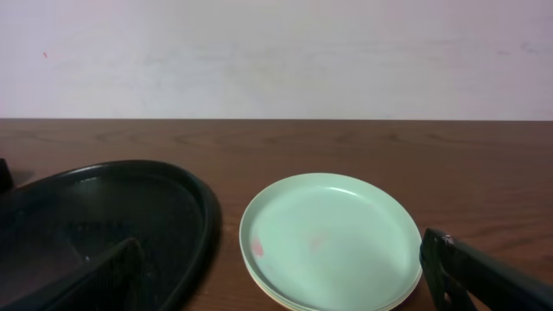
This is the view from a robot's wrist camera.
point <74, 249> camera distance	330 mm
point <219, 262> depth (from camera)	304 mm
measured depth of point <126, 253>	86 mm
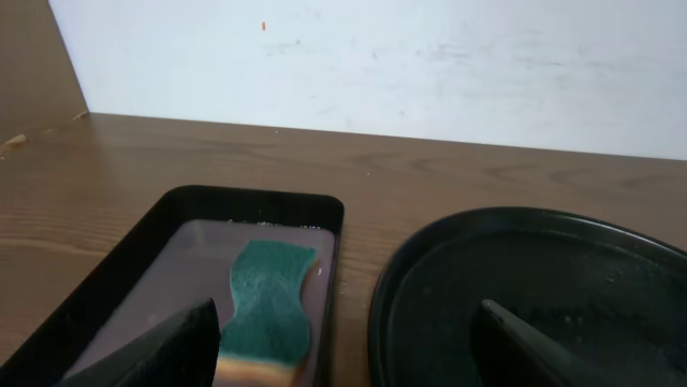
point <209, 180> camera distance	464 mm
point <104, 312> depth (from camera)	273 mm
measured depth of point <515, 112>	560 mm
